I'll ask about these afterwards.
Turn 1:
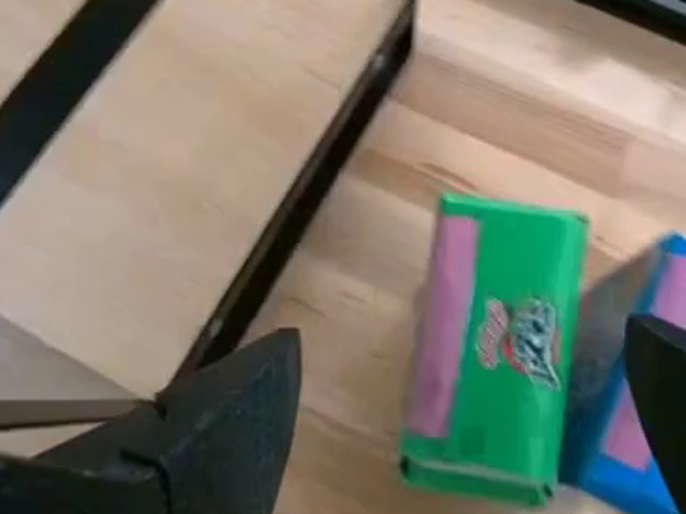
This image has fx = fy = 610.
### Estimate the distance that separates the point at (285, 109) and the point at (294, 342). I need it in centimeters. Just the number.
17.6

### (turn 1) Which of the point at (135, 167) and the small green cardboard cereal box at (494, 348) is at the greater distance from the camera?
point at (135, 167)

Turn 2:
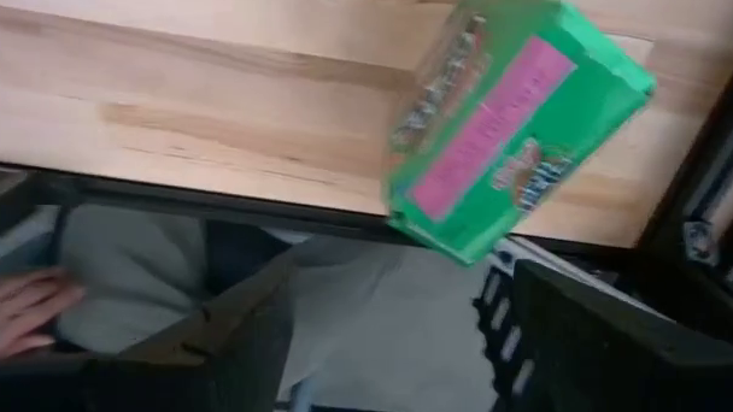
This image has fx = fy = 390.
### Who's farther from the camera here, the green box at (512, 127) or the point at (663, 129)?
point at (663, 129)

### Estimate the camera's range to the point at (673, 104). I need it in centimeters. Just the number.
21.8

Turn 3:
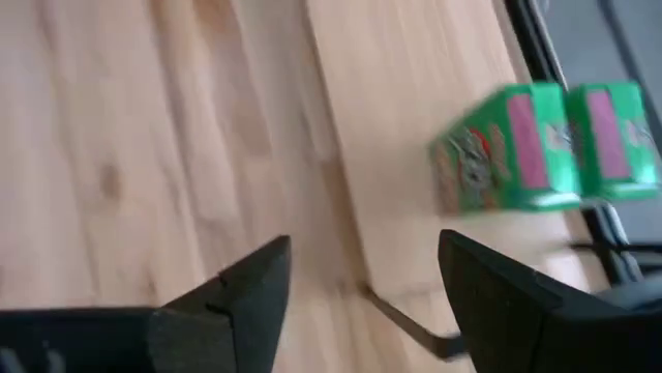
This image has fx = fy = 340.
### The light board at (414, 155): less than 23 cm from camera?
no

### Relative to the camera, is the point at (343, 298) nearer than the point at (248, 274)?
no

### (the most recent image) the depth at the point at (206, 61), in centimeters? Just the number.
35.1

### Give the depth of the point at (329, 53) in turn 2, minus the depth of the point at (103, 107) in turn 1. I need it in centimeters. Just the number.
-4.6

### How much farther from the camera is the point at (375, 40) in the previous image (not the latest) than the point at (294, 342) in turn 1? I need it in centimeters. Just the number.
11.3

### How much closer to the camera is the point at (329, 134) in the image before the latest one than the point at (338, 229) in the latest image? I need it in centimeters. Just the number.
9.8

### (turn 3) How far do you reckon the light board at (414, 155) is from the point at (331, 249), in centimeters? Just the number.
12.2

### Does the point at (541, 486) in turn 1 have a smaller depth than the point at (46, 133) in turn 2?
yes

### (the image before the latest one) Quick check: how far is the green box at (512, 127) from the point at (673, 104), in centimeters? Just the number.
17.4

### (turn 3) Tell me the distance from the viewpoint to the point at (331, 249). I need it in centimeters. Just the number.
33.6

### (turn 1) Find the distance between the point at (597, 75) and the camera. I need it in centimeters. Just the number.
29.9

